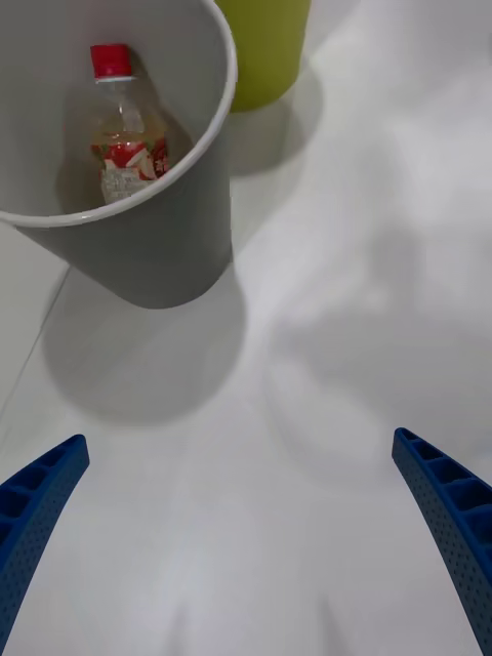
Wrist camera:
From the camera, the spot at (326, 50) is more distant than the spot at (18, 325) by 6.9 cm.
Taking depth into account, the spot at (326, 50) and the spot at (388, 244) are 28.0 cm apart.
The camera is separated from the spot at (159, 486) by 39.2 cm.
